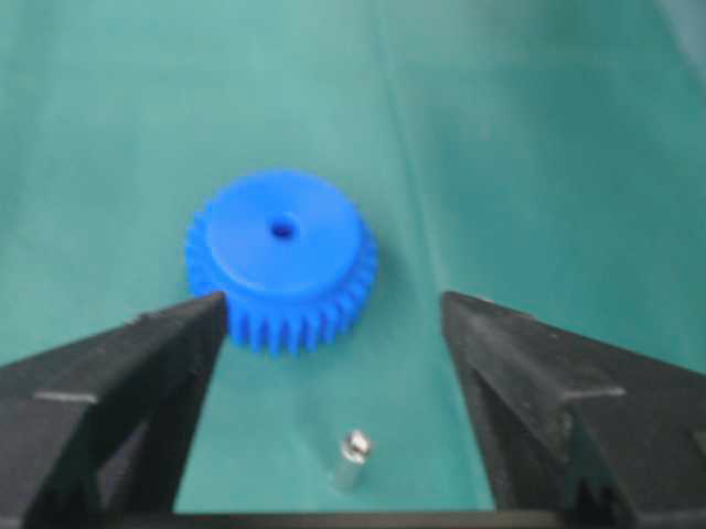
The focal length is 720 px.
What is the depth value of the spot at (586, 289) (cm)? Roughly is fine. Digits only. 38
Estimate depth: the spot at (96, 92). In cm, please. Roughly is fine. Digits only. 42
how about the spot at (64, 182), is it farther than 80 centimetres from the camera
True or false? false
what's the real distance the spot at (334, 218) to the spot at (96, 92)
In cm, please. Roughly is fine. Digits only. 18
